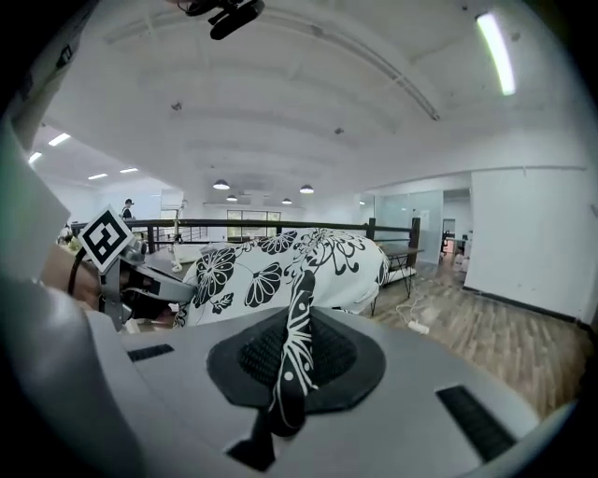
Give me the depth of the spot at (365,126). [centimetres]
295.8
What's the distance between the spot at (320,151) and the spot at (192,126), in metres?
4.122
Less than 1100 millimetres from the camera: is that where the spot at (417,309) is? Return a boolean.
False
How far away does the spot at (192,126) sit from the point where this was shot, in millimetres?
2660
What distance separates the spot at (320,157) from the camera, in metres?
4.974
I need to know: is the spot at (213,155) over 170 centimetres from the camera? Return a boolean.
True
